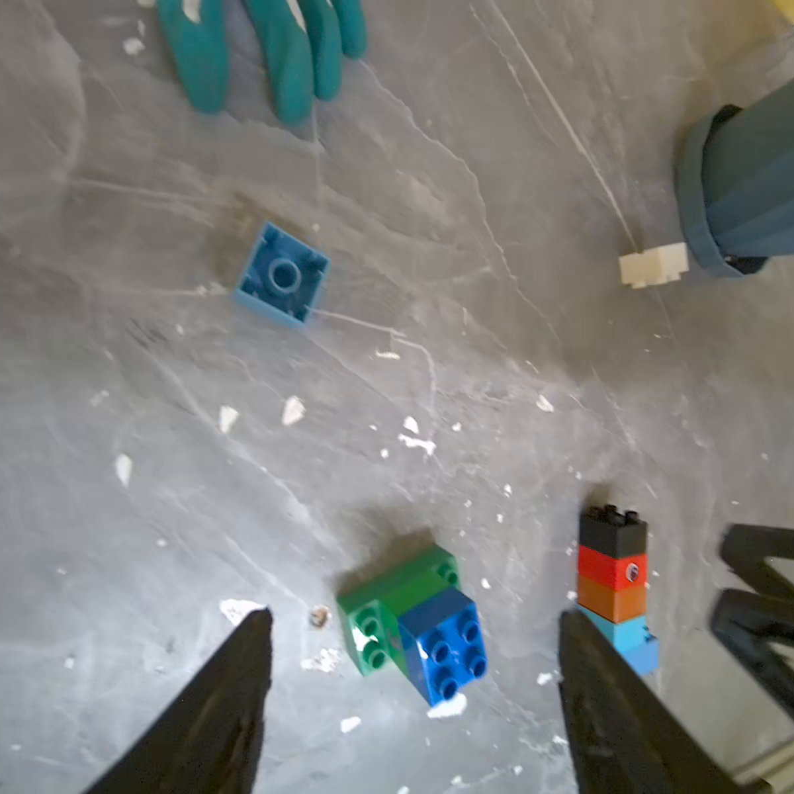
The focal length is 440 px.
Suppose a hand presses on the camera-view right side of the light blue square lego brick near (280, 285) and shoves it sideways; will the light blue square lego brick near (280, 285) go away from the gripper or toward the gripper? Format: JSON -> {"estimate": "away from the gripper"}
Relative to the light blue square lego brick near (280, 285), is a rightward gripper move in the camera view a move away from or toward it? Format: JSON -> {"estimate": "away from"}
